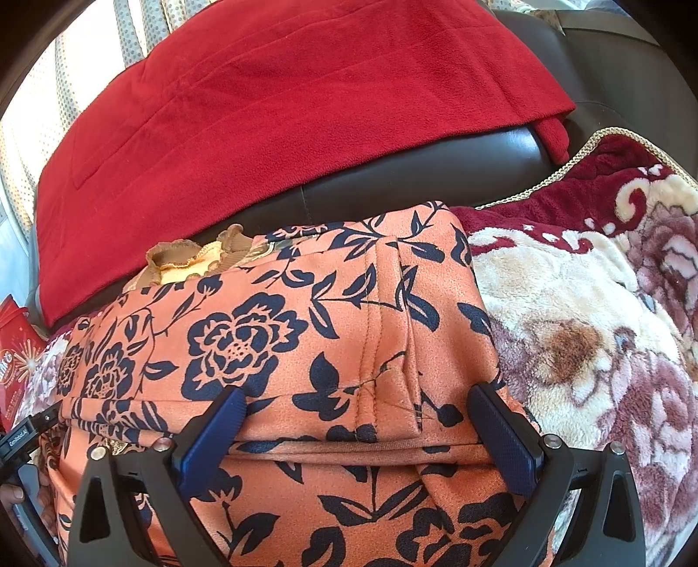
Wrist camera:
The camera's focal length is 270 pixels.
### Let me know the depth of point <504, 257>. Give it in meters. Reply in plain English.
Along the camera's viewing axis, point <504, 257> is 0.159 m out.

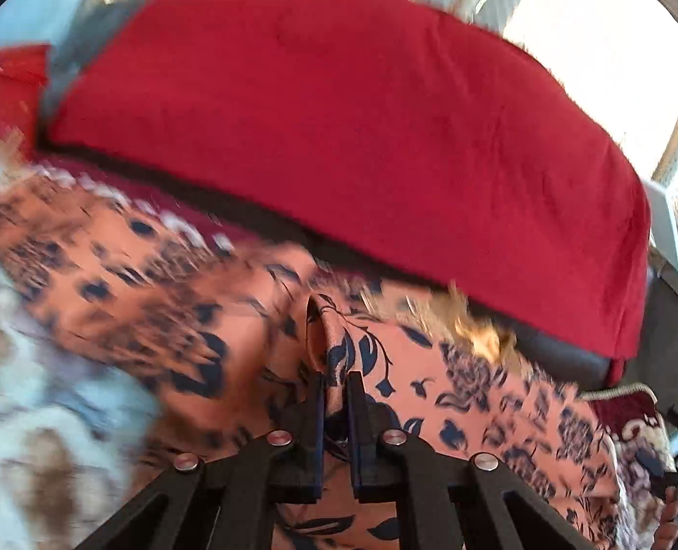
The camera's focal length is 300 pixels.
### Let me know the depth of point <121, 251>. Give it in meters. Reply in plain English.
Along the camera's viewing axis, point <121, 251> is 0.177 m out.

